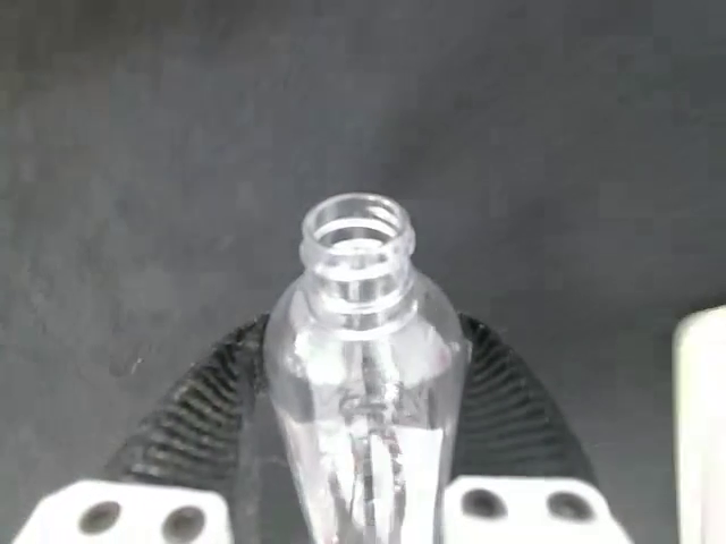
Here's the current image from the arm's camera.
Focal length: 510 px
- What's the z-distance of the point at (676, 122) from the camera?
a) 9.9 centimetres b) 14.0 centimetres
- b
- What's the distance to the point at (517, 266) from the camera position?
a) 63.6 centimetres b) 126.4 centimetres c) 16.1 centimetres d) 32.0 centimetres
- c
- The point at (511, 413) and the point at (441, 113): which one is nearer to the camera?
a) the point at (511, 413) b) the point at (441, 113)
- a
